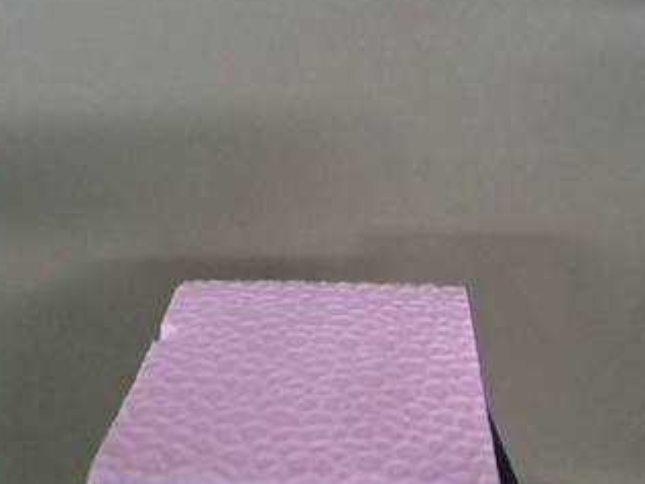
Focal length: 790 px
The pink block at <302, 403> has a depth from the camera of 13 centimeters.
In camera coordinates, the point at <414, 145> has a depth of 22 centimeters.
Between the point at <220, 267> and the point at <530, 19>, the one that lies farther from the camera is the point at <220, 267>.
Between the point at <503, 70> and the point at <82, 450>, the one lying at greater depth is the point at <82, 450>.
